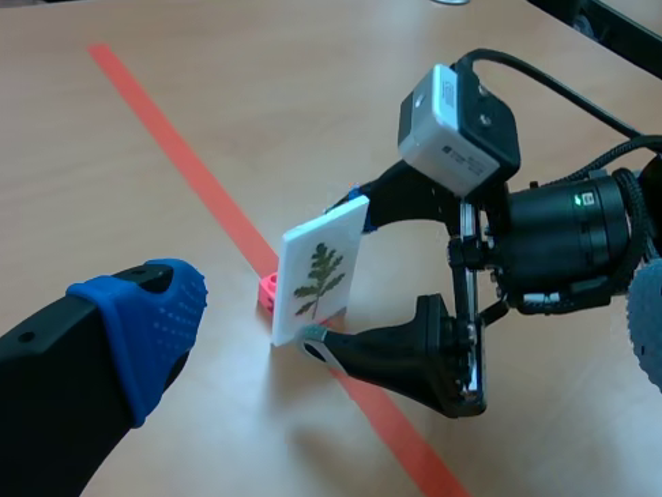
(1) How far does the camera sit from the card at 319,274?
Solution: 11.3 inches
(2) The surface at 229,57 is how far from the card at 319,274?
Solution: 12.0 inches
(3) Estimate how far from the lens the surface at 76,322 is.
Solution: 3.2 inches
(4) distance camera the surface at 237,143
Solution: 17.0 inches
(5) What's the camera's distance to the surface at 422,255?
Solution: 14.9 inches
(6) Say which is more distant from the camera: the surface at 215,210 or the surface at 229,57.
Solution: The surface at 229,57
